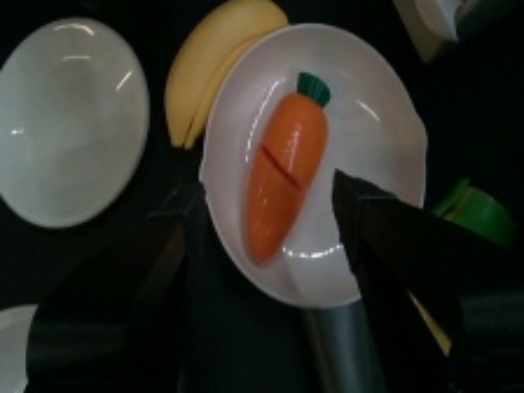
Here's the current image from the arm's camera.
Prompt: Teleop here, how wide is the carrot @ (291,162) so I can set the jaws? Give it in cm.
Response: 3.2

